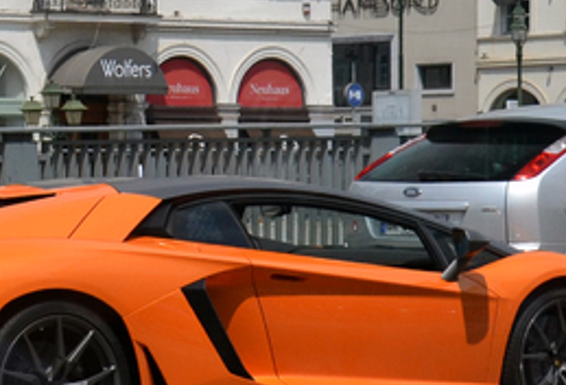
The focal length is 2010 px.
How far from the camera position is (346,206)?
877 cm

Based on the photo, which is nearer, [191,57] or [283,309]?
[283,309]

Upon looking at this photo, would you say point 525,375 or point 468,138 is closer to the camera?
point 525,375

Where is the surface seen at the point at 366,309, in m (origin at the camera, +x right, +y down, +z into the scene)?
(0.35, 0.50, 8.67)

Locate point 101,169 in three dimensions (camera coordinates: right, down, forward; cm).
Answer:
(-132, -17, 1455)

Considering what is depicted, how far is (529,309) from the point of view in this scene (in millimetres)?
9203

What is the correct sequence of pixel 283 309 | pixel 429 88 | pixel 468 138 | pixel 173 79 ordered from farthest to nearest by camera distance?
1. pixel 429 88
2. pixel 173 79
3. pixel 468 138
4. pixel 283 309

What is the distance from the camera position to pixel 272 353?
8.36 m

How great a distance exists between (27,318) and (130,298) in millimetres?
473

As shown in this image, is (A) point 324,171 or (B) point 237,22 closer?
(A) point 324,171

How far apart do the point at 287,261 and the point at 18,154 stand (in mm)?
5930

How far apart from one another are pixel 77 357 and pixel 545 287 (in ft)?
8.25

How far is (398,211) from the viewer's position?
29.5 ft

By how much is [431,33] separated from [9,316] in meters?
66.7

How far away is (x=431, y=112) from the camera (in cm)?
7429

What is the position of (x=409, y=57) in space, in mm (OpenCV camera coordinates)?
(4658, -4958, 74570)

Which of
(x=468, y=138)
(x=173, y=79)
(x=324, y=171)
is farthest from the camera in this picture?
(x=173, y=79)

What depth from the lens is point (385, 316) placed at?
28.6ft

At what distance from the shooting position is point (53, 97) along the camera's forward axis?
51.5 metres

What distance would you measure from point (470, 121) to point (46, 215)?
506 centimetres

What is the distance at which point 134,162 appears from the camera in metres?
14.8

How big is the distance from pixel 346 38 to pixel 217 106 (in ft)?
71.9

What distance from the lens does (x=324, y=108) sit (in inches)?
2221
